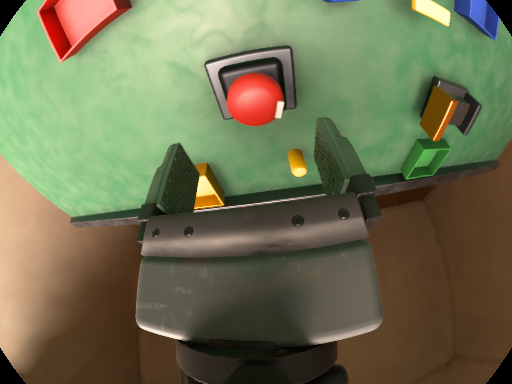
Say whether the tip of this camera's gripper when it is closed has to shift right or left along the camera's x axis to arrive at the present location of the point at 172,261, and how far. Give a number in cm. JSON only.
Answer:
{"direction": "left", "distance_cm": 2.8}

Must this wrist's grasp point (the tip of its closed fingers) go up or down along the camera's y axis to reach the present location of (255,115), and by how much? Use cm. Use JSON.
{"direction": "up", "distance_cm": 3.1}

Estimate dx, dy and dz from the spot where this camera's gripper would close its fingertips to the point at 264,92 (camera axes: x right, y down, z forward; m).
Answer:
(0.011, -0.043, -0.005)

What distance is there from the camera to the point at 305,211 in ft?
0.212

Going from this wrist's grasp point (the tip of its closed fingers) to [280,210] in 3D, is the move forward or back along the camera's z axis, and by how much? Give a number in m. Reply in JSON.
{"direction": "back", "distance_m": 0.060}

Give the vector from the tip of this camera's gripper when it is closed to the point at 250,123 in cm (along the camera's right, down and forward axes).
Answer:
(0.0, -2.7, 2.0)

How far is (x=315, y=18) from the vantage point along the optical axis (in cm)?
10.5

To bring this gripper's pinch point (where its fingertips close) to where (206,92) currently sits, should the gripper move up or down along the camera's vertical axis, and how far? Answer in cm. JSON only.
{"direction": "up", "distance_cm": 7.8}

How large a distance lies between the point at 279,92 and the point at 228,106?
0.142ft

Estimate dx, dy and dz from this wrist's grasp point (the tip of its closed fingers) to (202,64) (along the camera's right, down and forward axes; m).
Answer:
(-0.050, -0.097, 0.018)

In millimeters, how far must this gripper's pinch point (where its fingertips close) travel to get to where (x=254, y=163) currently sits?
148

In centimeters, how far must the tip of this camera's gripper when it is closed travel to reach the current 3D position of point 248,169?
15.9

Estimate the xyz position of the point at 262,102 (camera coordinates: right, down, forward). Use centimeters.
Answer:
(0.5, -7.0, 12.9)

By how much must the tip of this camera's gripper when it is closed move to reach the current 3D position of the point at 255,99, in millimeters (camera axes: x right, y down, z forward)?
(4, -39, -1)

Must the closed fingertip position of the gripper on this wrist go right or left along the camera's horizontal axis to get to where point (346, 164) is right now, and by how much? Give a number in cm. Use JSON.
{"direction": "right", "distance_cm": 4.9}

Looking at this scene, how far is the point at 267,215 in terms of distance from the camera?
0.067 m

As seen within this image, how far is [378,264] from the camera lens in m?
1.774

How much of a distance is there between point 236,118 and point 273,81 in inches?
1.75

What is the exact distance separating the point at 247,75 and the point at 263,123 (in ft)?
0.145

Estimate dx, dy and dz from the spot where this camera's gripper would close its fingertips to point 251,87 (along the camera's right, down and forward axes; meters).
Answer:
(0.001, -0.046, -0.008)
